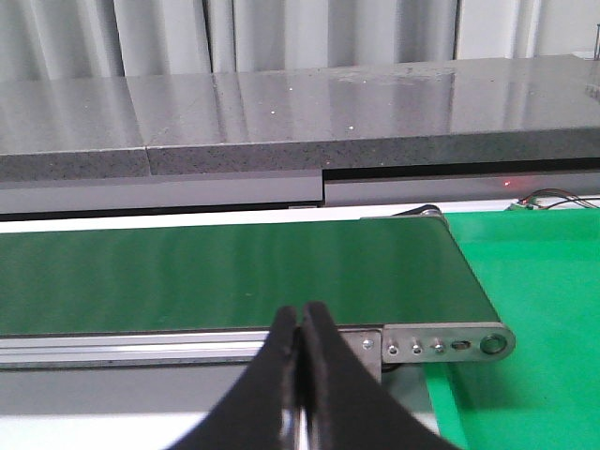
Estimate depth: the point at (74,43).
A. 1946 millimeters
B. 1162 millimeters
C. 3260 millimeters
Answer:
B
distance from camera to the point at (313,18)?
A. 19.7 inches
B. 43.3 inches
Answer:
B
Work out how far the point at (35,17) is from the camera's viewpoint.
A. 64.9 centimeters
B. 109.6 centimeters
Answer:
B
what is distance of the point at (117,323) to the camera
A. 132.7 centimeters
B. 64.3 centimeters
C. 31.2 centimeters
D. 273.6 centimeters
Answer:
C
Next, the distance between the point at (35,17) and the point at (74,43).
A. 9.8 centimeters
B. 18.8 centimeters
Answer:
A
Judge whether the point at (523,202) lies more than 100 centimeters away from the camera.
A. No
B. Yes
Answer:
A
